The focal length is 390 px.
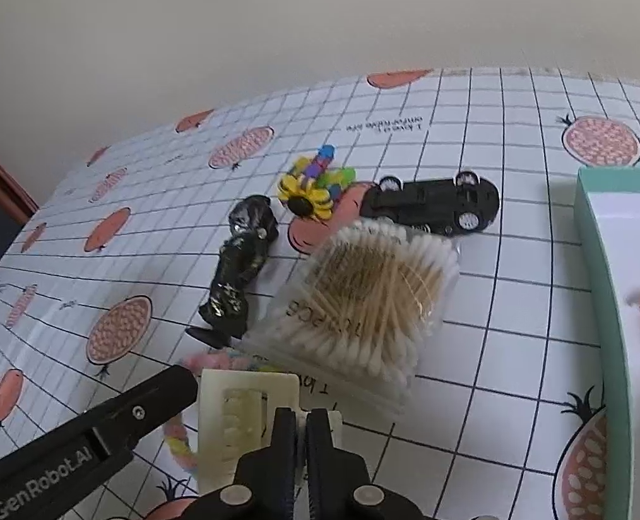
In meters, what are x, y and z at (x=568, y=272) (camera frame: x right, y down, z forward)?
(0.121, 0.002, 0.162)

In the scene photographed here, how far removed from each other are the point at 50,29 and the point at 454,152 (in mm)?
759

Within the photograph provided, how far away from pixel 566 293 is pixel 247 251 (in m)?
0.168

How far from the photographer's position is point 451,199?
18.9 centimetres

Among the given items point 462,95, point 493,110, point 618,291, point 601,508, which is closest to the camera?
point 601,508

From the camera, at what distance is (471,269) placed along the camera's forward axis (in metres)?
0.185

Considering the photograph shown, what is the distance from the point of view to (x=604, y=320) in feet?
0.425

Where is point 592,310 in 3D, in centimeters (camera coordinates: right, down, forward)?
(12.5, 1.8, 14.5)

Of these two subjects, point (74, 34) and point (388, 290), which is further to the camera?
point (74, 34)

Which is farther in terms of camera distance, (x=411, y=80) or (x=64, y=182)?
(x=64, y=182)

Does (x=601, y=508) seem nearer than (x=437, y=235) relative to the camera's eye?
Yes

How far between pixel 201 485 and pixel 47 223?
60.9 centimetres

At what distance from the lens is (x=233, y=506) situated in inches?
2.62

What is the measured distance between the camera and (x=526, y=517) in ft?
0.340

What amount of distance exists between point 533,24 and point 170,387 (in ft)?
1.359

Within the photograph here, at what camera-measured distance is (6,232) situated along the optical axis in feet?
3.850

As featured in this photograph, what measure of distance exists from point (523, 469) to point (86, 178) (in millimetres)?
708

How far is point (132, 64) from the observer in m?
0.525

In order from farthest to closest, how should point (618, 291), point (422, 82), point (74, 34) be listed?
1. point (74, 34)
2. point (422, 82)
3. point (618, 291)

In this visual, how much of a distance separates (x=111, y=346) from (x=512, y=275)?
0.266m

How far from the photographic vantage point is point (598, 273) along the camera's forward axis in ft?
0.453

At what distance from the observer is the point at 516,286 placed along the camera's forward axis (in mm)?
169

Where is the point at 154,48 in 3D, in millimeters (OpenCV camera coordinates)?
(-239, -329, 488)
